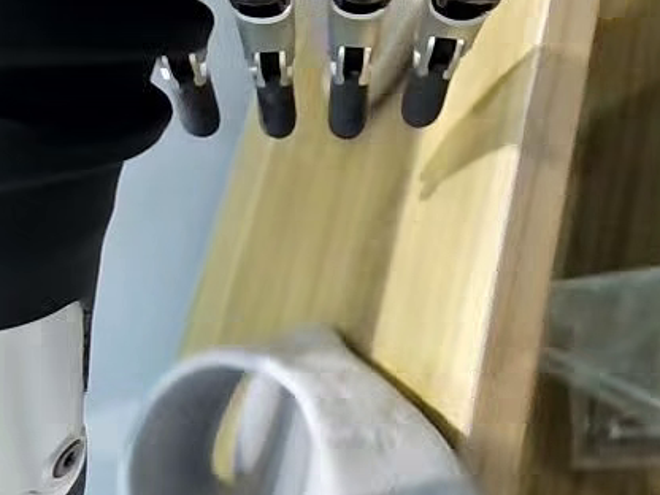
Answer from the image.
Prompt: Which is further into the scene, point (x=27, y=224) or point (x=375, y=483)? Reply in plain English.
Response: Comparing how far point (x=27, y=224) and point (x=375, y=483) are from the camera, the farther is point (x=375, y=483).

Prompt: Point (x=562, y=57) and point (x=15, y=332): which is further from the camera? Reply in plain English.
Response: Of the two, point (x=562, y=57) and point (x=15, y=332), the farther is point (x=562, y=57).

Prompt: Please identify which of point (x=167, y=402) and point (x=184, y=30) is nearest the camera. Reply in plain English.
Response: Of point (x=167, y=402) and point (x=184, y=30), the camera is closer to point (x=184, y=30).

Prompt: Less than 3 cm from the camera: is that where point (x=59, y=297) is? Reply YES or NO.
Response: NO

Prompt: Please estimate how far point (x=59, y=297) lies from point (x=15, y=332). Measure in cm. Reply in plain English.
Response: A string stretched from point (x=59, y=297) to point (x=15, y=332) would measure 0.7 cm.

Prompt: Kindly provide the distance between point (x=562, y=57) and point (x=184, y=30). Measure in cm. Reply in plain English.
Response: The vector from point (x=562, y=57) to point (x=184, y=30) has a length of 12.7 cm.

Prompt: Can you estimate how far point (x=27, y=224) is from point (x=375, y=483) in cm? Reply in plain English.
Response: The distance from point (x=375, y=483) to point (x=27, y=224) is 7.5 cm.

